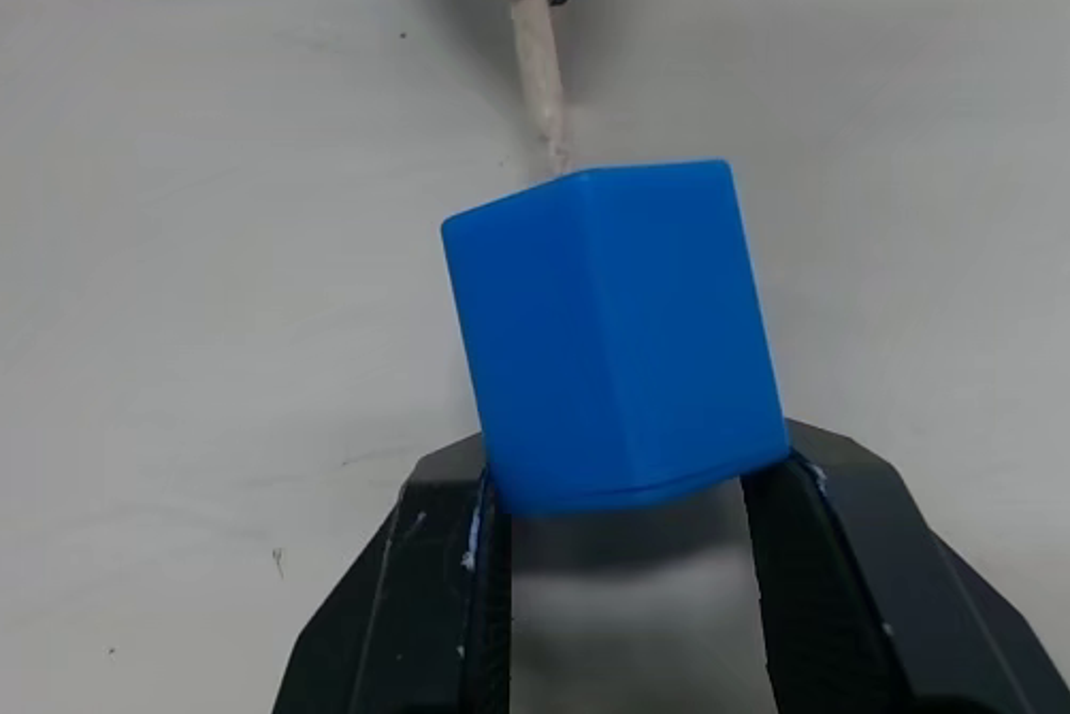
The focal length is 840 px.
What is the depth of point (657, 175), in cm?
8.1
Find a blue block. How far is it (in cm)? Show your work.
Position in the image: (604, 282)
Edge pixels: (579, 172), (649, 504)
Span in the image = sqrt((649 - 579)^2 + (504 - 172)^2) = 339 px
Real span ≈ 3.1 cm
Depth = focal length * real span / span in the image = 840 * 3.1 / 339 = 7.7 cm
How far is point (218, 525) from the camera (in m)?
0.11
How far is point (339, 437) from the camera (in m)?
0.11
